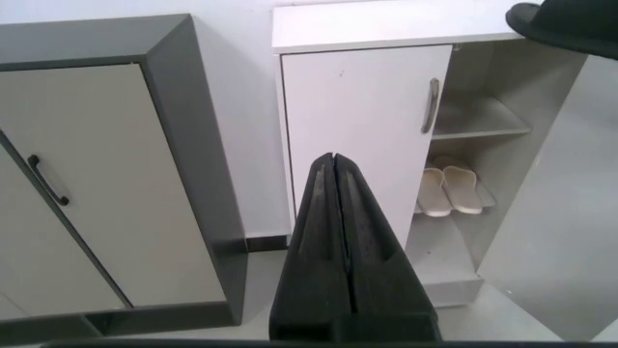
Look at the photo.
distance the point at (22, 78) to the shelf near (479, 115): 0.881 metres.
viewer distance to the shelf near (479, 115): 0.756 metres.
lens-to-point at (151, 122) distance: 0.548 metres.
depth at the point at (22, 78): 0.498 metres.
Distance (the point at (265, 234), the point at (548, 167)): 0.884 metres.
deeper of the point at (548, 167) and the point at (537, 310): The point at (537, 310).
